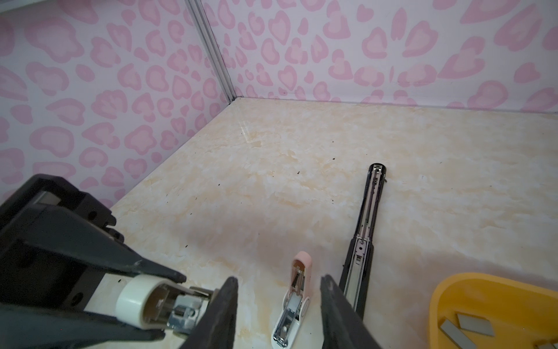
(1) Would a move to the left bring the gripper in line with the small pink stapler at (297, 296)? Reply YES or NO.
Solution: NO
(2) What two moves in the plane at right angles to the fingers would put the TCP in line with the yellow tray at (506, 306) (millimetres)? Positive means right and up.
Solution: +227, -106
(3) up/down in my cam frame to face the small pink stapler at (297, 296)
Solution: down
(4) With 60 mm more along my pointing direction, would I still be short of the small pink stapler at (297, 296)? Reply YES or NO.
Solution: YES
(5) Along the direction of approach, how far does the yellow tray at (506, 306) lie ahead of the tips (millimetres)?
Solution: 53
